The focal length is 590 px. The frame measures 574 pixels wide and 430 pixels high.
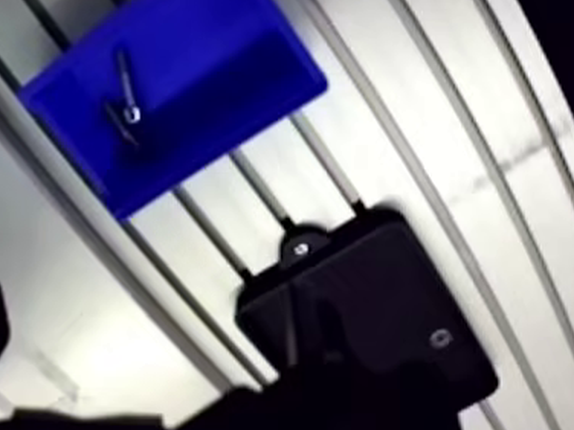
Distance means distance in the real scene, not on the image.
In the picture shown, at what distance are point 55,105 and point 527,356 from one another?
1.416 feet

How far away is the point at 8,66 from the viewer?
37.5 cm

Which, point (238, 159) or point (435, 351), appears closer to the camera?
point (238, 159)

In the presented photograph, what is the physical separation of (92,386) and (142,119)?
24.2 centimetres

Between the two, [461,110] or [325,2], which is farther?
[461,110]

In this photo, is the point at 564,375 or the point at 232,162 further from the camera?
the point at 564,375

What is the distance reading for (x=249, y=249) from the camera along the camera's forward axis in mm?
434

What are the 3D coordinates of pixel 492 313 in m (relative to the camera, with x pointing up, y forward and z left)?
(-0.081, 0.465, -0.173)

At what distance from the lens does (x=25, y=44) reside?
36.9 centimetres

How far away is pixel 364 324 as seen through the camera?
45.8 cm

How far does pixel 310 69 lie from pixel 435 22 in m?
0.12

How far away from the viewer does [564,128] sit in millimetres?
396

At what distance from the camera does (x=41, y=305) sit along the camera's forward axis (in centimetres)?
44.1

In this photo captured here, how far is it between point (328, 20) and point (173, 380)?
1.019 feet

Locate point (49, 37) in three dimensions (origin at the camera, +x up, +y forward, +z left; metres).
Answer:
(0.124, 0.367, 0.162)

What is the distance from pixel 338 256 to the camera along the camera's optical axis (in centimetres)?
41.9

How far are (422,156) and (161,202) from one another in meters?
0.19

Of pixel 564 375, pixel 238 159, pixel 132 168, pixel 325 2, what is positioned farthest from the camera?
pixel 564 375

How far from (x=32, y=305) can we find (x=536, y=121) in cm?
41.7

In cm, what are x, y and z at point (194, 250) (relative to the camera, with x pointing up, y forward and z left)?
(-2.7, 43.5, 6.9)

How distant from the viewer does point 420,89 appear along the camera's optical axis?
1.264ft

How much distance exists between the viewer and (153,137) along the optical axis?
39.2cm

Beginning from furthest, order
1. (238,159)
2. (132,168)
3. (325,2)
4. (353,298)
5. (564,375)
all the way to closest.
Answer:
1. (564,375)
2. (353,298)
3. (238,159)
4. (132,168)
5. (325,2)
